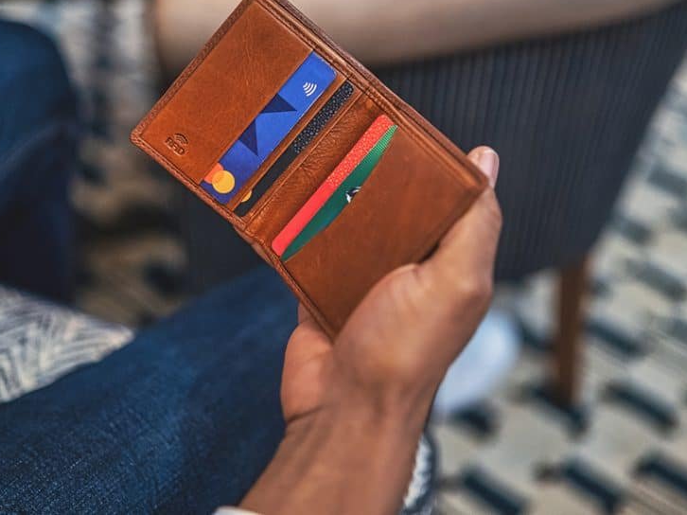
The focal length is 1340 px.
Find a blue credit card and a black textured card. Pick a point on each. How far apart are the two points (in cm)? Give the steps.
Blue credit card: at (269, 129), depth ≈ 64.4 cm
Black textured card: at (297, 146), depth ≈ 64.5 cm
Gap across the image ≈ 1.6 cm
Depth gap = 64.5 - 64.4 = 0.1 cm
Total distance = sqrt(gap across the image^2 + depth gap^2) = sqrt(1.6^2 + 0.1^2) = 1.6 cm
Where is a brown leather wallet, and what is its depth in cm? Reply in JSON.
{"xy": [387, 191], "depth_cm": 63.3}
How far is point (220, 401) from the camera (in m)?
0.746
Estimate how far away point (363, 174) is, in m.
0.639
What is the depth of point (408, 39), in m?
0.920
